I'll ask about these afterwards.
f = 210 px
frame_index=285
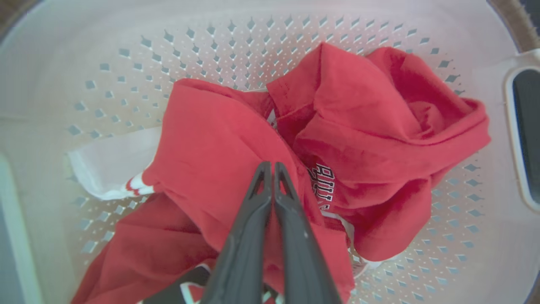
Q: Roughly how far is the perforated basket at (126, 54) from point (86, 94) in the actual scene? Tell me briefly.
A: Somewhere around 3.5 cm.
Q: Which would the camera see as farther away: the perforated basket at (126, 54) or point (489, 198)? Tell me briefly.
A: Point (489, 198).
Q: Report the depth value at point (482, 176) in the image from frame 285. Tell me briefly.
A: Approximately 15.5 cm.
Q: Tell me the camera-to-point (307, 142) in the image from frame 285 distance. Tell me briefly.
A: I'd estimate 14.8 cm.
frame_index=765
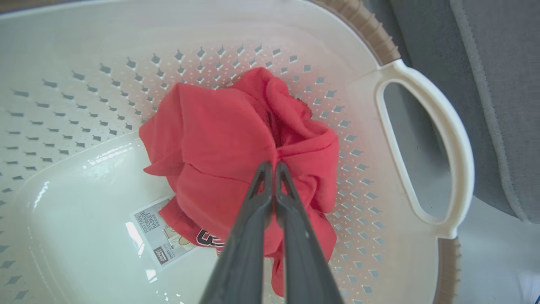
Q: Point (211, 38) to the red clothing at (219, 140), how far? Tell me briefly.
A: ~5.7 cm
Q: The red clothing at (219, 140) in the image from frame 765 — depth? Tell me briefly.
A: 12.0 cm or so.
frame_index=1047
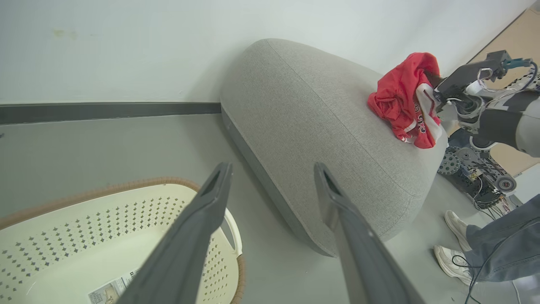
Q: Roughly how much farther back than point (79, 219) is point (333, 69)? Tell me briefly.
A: Around 22.7 cm deeper.
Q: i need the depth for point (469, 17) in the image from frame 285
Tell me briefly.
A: Somewhere near 13.2 cm.
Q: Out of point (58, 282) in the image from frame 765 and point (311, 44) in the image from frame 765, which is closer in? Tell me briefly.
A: Point (311, 44) in the image from frame 765 is closest.
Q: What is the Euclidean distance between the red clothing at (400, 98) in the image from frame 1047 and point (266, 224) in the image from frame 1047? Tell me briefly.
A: Roughly 44.3 cm in a straight line.
